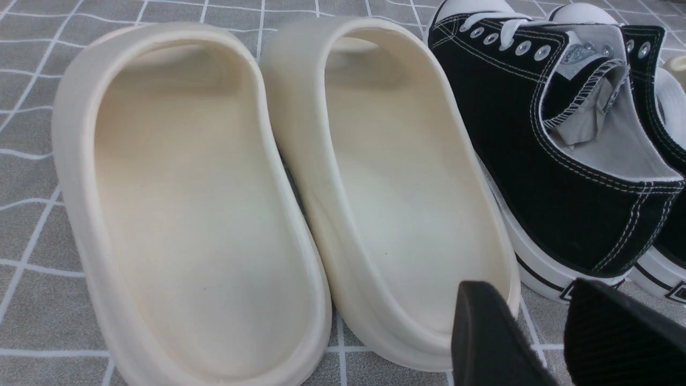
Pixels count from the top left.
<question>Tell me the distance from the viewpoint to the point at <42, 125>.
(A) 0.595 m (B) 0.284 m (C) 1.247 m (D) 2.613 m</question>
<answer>B</answer>
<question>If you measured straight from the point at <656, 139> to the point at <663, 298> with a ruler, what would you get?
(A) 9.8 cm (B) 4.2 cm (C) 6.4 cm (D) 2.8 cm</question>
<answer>A</answer>
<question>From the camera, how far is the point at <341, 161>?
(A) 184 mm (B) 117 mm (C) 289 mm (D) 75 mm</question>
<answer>C</answer>
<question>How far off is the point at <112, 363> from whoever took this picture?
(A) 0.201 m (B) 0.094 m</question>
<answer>A</answer>
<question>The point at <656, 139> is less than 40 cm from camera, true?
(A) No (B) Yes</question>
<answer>B</answer>
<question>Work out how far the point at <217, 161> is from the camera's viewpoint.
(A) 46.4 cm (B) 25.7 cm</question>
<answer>B</answer>
